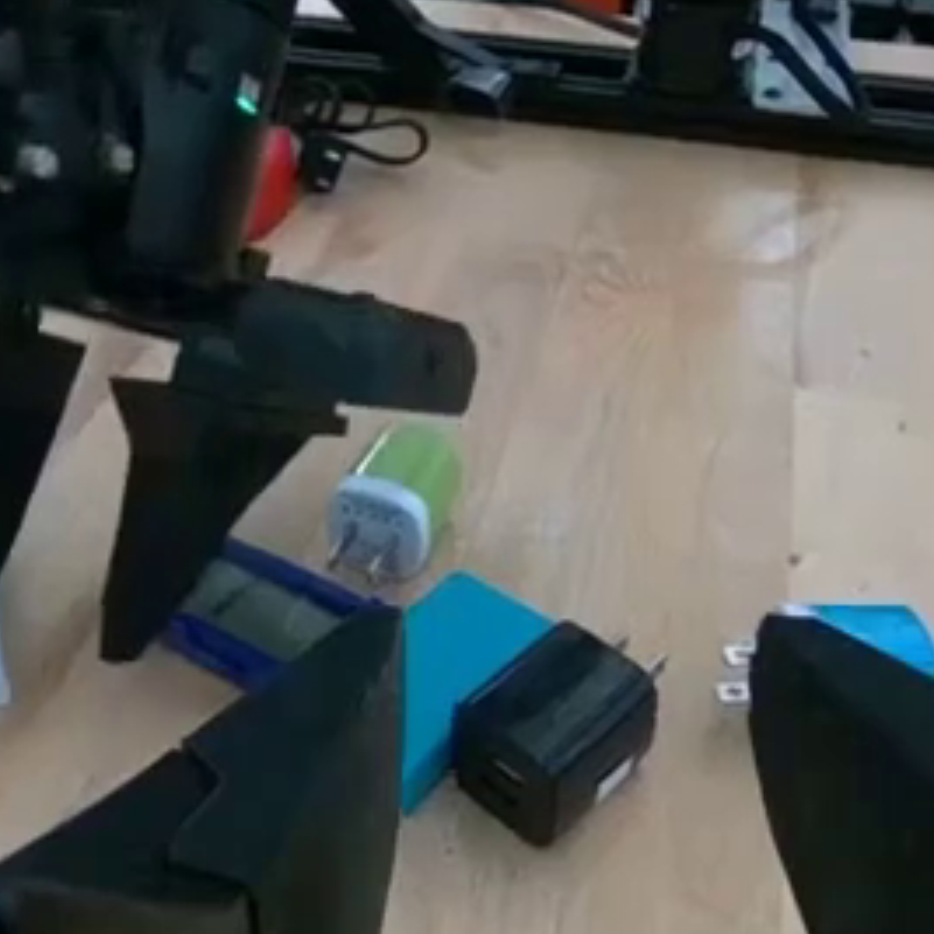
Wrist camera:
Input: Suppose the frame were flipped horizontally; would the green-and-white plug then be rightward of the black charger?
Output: Yes.
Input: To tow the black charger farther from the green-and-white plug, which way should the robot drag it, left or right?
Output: Right.
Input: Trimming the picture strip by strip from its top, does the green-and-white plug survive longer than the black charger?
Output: No.
